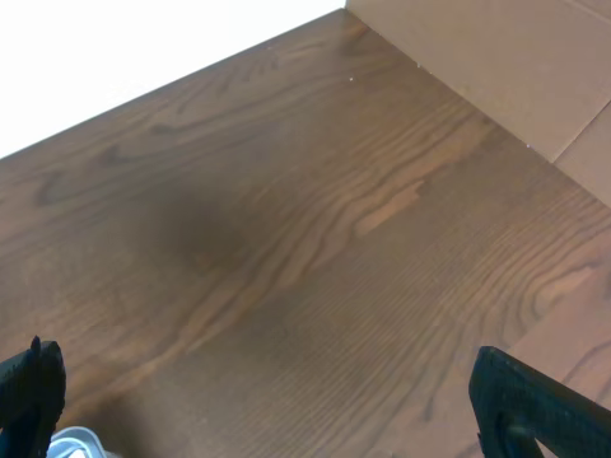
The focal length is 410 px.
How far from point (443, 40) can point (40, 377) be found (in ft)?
2.137

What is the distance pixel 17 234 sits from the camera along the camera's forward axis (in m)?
0.440

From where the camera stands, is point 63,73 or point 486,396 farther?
point 63,73

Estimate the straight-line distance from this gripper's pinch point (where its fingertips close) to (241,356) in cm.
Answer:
32.3

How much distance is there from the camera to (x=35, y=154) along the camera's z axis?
1.631 ft

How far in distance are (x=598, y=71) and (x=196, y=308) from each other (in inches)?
19.70

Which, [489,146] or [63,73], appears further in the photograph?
[489,146]

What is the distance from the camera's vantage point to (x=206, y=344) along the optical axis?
0.402 metres

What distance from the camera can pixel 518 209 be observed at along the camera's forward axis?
20.73 inches

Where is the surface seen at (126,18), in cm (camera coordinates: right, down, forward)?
(-21.7, -25.7, 48.0)

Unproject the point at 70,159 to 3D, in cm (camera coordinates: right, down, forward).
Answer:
(-30.0, -8.9, 49.9)

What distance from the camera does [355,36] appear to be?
0.682 m

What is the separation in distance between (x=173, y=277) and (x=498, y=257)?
1.191ft

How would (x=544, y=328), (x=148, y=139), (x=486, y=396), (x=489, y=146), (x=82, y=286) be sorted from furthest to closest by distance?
(x=489, y=146) > (x=148, y=139) > (x=544, y=328) > (x=82, y=286) > (x=486, y=396)

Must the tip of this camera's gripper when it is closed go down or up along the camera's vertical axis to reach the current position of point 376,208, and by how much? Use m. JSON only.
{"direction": "up", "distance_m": 0.060}

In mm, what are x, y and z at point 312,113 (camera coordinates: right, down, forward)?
(9, -161, 580)

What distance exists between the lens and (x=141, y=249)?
17.57 inches

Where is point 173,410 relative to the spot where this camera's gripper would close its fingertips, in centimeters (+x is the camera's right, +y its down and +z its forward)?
(-11.2, 13.2, 27.5)

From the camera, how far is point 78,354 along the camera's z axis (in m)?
0.384

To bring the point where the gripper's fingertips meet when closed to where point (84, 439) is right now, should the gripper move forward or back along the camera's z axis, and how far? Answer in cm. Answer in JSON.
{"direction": "forward", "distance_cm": 22.9}

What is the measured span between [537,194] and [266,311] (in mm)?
371

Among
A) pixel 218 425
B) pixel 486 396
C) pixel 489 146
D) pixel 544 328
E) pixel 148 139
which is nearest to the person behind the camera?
pixel 486 396

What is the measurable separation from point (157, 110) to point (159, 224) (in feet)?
0.622

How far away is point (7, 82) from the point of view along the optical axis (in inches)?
17.08

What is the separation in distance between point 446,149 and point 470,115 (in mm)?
82

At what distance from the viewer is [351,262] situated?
466 mm

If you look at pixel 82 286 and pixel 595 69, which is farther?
pixel 595 69
